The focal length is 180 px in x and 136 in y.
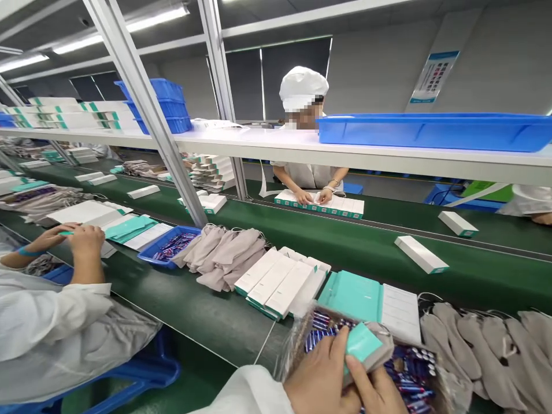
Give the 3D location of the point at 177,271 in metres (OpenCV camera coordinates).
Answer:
(-0.354, 0.304, 0.650)

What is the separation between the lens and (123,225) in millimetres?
787

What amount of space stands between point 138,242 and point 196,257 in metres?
0.333

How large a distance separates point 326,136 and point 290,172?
0.692 m

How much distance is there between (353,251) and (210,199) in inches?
30.06

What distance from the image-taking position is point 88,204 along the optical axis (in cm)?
90.5

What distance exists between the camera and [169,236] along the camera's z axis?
736 mm

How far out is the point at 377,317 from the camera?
459 mm

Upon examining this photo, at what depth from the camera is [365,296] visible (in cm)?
50.0

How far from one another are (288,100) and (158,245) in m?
0.878

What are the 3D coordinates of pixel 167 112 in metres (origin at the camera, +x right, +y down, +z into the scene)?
(-0.327, -0.380, 0.530)

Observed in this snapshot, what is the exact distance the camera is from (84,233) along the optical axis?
557 millimetres

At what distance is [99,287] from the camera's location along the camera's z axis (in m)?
0.476

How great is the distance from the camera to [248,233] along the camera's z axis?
1.880 ft

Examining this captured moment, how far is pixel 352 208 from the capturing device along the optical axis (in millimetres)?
878

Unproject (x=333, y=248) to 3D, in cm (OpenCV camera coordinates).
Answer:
(21.0, 19.8, 67.0)
